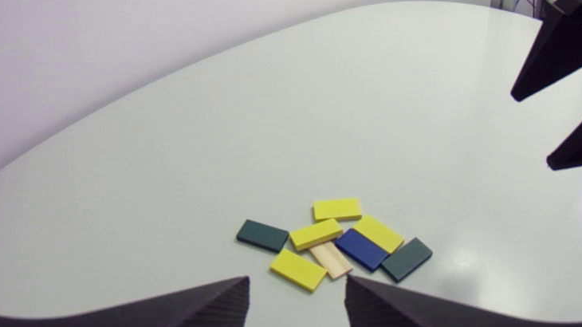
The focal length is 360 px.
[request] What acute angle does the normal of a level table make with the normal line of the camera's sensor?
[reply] approx. 49 degrees
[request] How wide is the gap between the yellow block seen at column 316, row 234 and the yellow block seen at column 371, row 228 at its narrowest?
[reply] approx. 1.5 cm
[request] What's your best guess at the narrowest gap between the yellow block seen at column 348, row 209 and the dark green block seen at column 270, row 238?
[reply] approx. 2.9 cm
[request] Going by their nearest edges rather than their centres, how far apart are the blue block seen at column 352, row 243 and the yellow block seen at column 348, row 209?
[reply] approx. 1.6 cm
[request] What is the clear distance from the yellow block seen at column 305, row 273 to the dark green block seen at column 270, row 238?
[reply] approx. 0.9 cm
